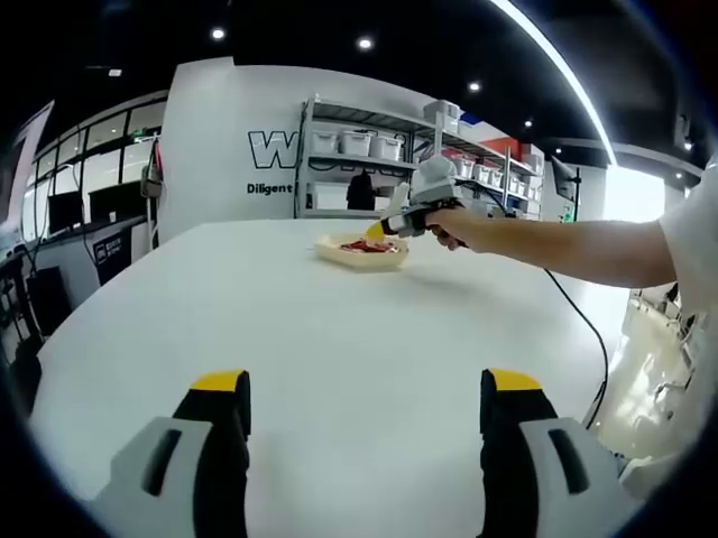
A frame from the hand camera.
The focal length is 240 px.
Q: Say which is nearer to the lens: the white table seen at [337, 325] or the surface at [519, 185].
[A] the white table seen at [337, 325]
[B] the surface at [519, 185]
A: [A] the white table seen at [337, 325]
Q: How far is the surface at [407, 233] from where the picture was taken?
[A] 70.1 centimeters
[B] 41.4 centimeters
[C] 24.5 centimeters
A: [B] 41.4 centimeters
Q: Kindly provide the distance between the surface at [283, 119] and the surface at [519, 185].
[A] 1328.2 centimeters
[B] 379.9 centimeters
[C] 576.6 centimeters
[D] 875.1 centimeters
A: [B] 379.9 centimeters
